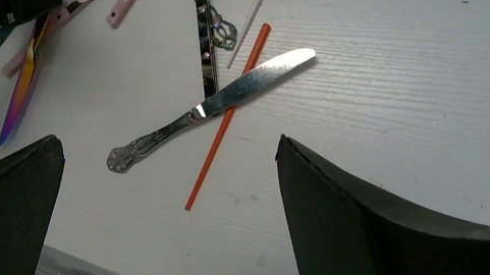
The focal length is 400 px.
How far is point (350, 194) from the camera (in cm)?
9.0
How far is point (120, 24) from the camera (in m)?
0.44
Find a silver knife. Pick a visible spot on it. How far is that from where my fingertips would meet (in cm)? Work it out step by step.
Where the fingertips would meet: at (169, 144), depth ~ 14.9 cm
Silver knife: at (260, 77), depth ~ 35.8 cm
Forward = object depth - fingertip depth = 35.8 - 14.9 = 20.9 cm
Right of the fingertips ~ 7.2 cm
Down from the fingertips ~ -3.6 cm
Straight-line distance = sqrt(forward**2 + right**2 + down**2) = sqrt(20.9**2 + 7.2**2 + (-3.6)**2) = 22.4 cm
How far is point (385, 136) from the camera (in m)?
0.32
